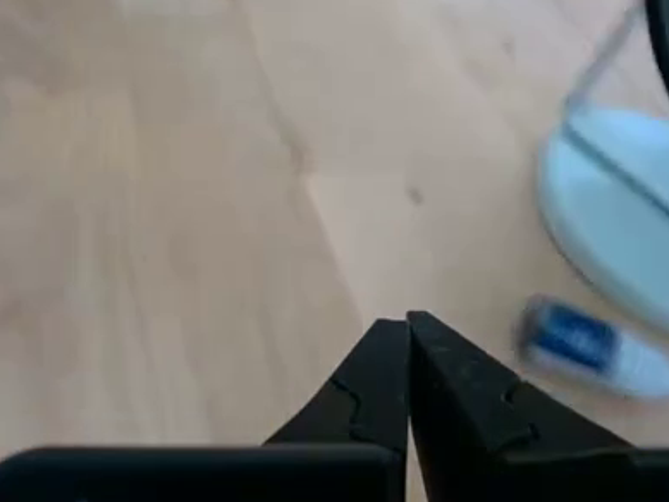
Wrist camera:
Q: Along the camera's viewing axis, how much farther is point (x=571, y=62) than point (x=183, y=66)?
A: ~0.062 m
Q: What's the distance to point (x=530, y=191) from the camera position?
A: ~0.214 m
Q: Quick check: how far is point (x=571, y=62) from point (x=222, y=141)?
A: ~0.188 m
